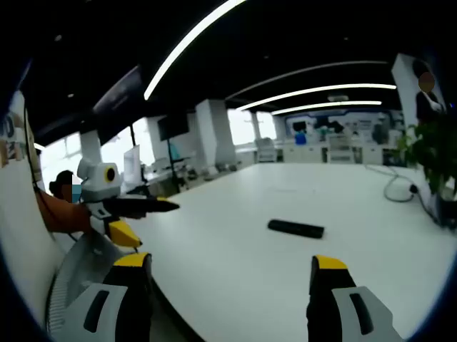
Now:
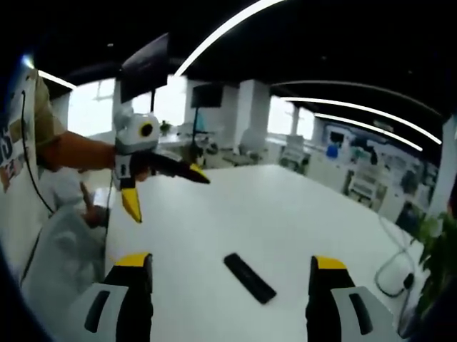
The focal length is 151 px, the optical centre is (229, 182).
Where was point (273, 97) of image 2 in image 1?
[229, 111]
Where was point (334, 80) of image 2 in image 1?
[280, 74]
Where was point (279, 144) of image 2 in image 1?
[250, 151]
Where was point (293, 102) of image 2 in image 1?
[248, 110]
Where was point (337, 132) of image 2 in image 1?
[298, 122]
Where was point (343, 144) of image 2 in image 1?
[308, 130]
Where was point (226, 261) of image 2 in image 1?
[270, 227]
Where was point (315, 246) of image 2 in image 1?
[326, 196]
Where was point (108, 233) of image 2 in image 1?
hidden
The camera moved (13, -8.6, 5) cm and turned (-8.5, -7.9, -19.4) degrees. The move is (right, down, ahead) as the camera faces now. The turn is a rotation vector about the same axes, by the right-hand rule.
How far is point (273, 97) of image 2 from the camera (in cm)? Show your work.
In image 1: (229, 111)
Lens distortion: too large to triangulate
Depth by eye ≈ 391.0 cm
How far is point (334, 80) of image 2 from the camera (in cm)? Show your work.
In image 1: (280, 74)
Lens distortion: too large to triangulate
Depth by eye ≈ 246.3 cm
